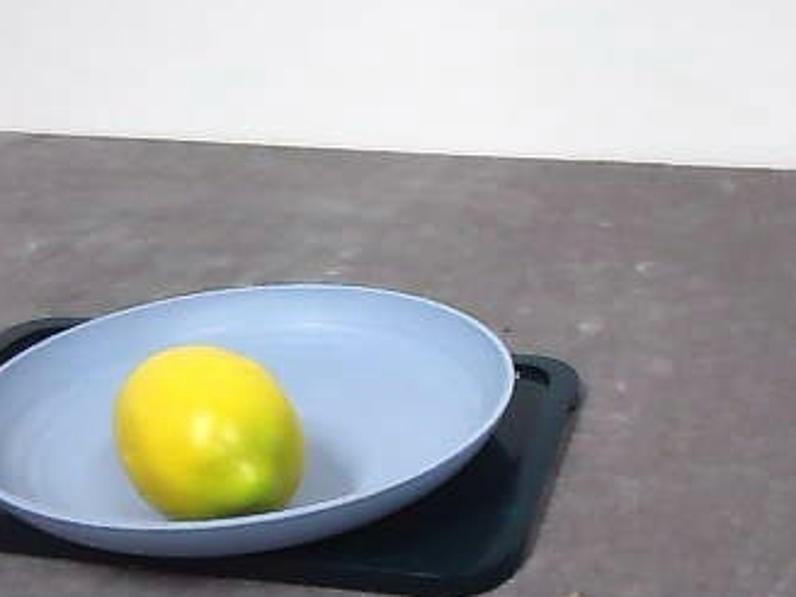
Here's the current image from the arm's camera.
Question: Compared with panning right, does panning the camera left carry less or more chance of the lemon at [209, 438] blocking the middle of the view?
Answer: More.

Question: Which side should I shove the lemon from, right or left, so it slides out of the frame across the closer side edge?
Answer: Right.

